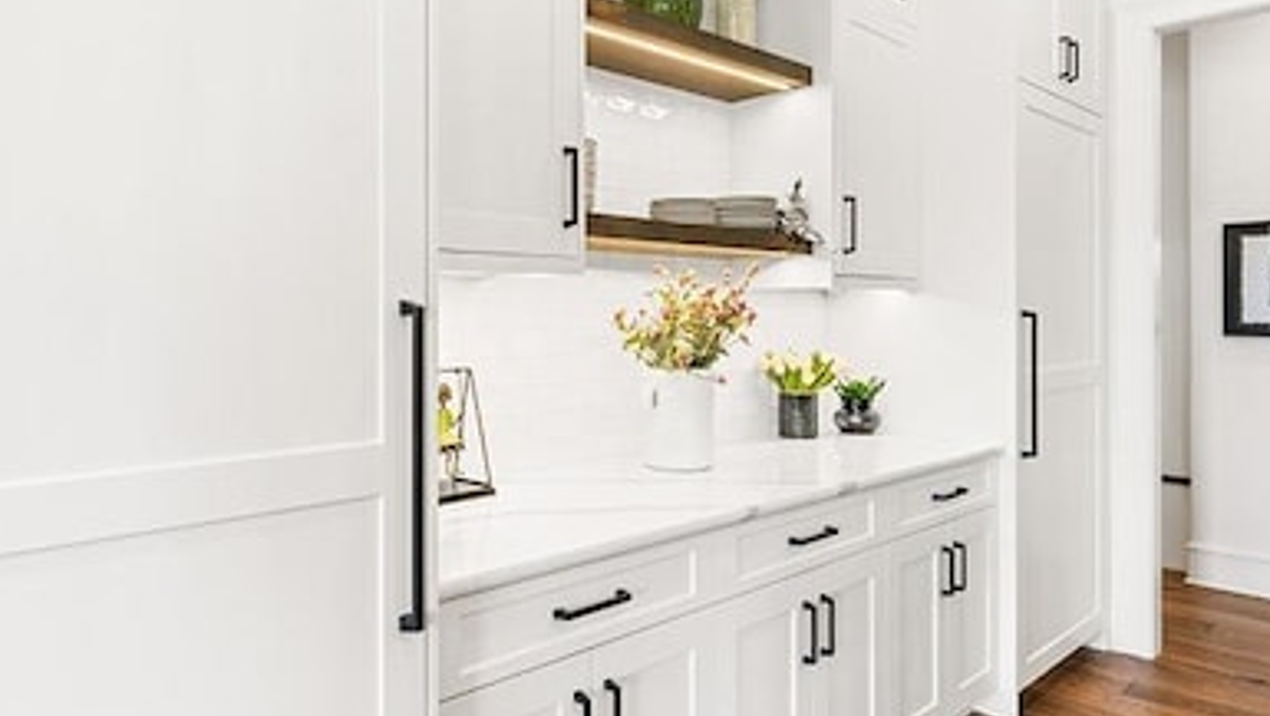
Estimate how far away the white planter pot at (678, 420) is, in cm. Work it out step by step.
Edge pixels: (684, 370), (679, 472)
True size ≈ 25.2 cm
Apparent size = sqrt((684 - 679)^2 + (472 - 370)^2) = 102 px
Focal length ≈ 980 px
Depth = focal length * true size / apparent size = 980 * 25.2 / 102 = 242.1 cm
